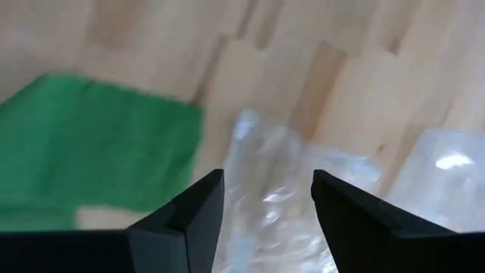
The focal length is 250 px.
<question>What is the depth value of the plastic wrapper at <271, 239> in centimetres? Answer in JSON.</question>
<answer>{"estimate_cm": 23.7}</answer>
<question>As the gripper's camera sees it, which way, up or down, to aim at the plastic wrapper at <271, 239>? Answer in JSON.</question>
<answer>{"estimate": "down"}</answer>
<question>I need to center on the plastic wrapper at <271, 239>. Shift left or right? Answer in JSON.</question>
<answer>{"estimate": "right"}</answer>
